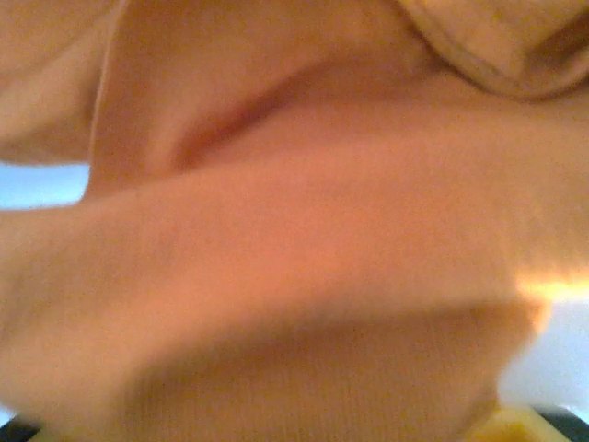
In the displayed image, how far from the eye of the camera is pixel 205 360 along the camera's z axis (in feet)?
0.263

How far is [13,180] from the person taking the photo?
178 millimetres

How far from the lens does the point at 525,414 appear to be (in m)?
0.061

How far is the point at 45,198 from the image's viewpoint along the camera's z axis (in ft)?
0.575
